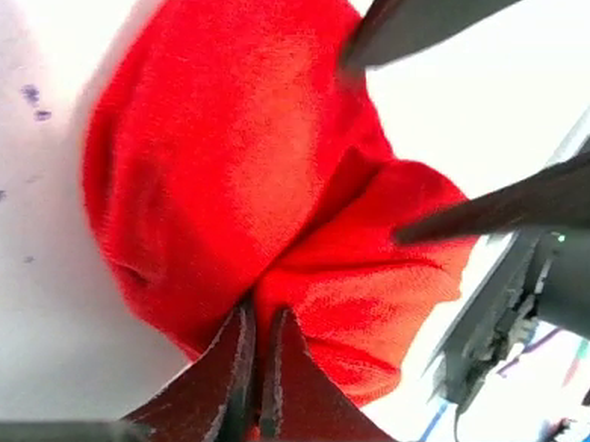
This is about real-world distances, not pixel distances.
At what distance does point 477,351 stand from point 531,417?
1.072 feet

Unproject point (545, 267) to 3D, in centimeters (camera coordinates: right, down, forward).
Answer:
(13.9, 2.6, 32.8)

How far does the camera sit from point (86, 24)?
0.098 m

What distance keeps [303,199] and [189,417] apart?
72 millimetres

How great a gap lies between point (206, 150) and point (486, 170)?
0.177 m

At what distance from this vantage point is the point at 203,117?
118 mm

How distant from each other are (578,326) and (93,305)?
0.969 ft

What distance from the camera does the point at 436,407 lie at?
0.320 m

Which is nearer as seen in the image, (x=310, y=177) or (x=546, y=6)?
(x=310, y=177)

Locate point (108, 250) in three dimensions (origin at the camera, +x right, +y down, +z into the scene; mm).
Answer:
(-36, 6, 113)

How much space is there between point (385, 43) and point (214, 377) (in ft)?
0.267

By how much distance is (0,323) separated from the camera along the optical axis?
4.02 inches

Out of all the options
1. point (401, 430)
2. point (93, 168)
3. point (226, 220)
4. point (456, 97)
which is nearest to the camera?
point (93, 168)

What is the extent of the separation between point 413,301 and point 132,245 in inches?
2.85

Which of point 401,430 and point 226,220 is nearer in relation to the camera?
point 226,220

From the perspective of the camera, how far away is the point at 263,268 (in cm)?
14.0

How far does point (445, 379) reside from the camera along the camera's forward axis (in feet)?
1.040

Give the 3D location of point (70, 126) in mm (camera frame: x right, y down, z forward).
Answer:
(-38, -16, 101)

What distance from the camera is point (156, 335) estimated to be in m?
0.134

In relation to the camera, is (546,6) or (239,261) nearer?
(239,261)

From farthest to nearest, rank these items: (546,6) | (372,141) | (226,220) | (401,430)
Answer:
(401,430) → (546,6) → (372,141) → (226,220)

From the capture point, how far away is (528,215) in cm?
9.8

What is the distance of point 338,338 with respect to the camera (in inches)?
5.91
